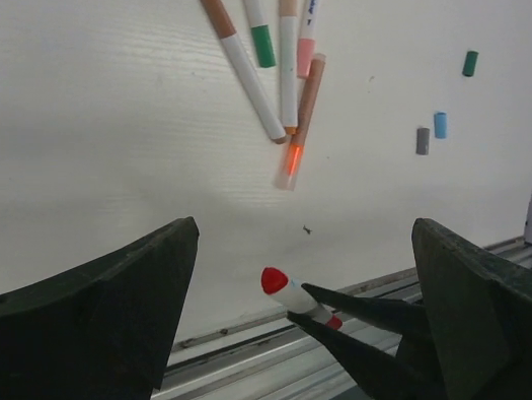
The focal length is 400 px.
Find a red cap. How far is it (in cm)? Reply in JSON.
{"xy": [273, 279], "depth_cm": 18.4}
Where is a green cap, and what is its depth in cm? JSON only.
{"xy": [261, 39], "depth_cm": 29.5}
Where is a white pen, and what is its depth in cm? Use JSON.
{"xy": [311, 2], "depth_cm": 31.9}
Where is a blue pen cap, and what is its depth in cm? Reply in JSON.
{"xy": [440, 117], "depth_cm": 47.0}
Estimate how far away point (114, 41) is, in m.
0.237
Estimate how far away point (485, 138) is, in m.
0.566
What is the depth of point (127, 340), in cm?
9.5
